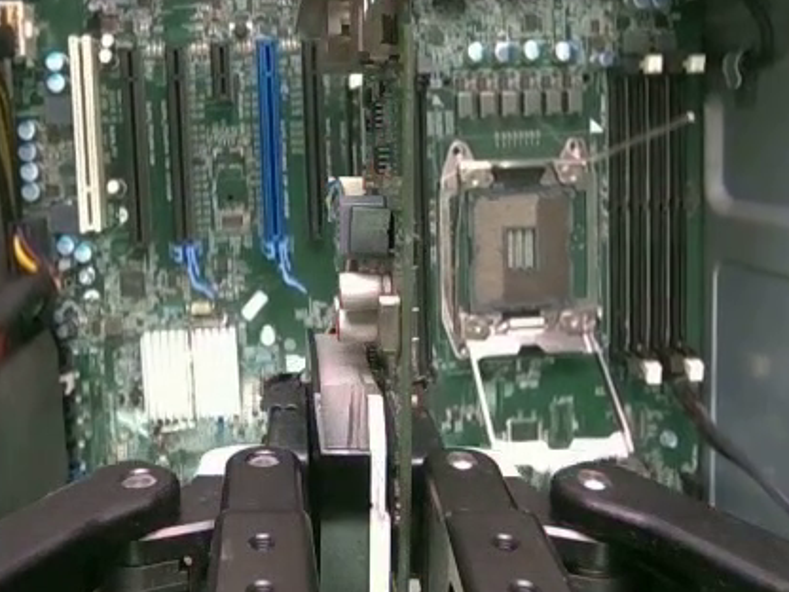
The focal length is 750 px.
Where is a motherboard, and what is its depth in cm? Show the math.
Location: (232, 194)
Edges: (26, 213), (698, 184)
Size in the image = √((698 - 26)² + (213 - 184)²) = 673 px
Physical size ≈ 31.9 cm
Depth = focal length × physical size / size in the image = 750 × 31.9 / 673 = 35.5 cm
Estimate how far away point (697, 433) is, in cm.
36.9
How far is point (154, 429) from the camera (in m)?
0.350
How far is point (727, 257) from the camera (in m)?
0.347
